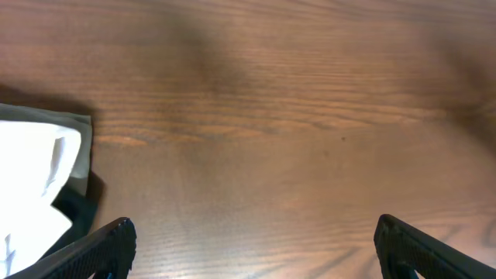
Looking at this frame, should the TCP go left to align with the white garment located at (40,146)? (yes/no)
Yes
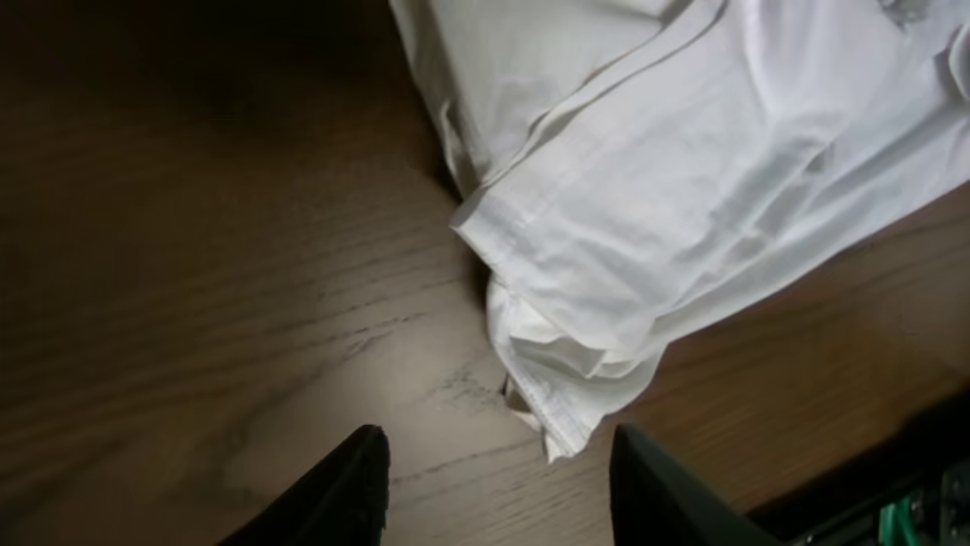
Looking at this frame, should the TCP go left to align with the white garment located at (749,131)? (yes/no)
No
